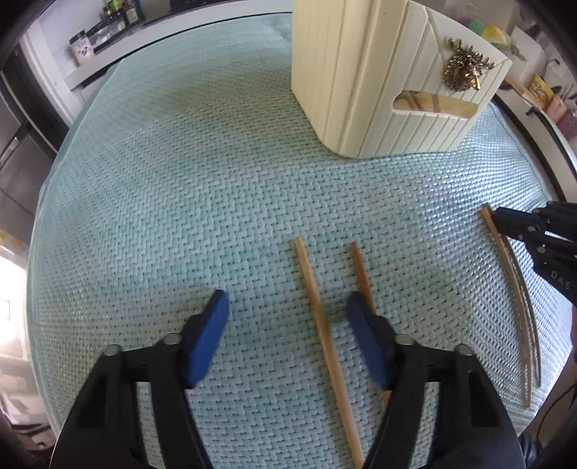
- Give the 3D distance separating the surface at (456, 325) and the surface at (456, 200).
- about 10.2 centimeters
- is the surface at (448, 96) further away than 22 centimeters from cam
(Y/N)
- N
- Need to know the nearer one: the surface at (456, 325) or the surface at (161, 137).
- the surface at (456, 325)
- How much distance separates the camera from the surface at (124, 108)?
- about 20.2 centimeters
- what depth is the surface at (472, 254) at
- about 13.0 centimeters
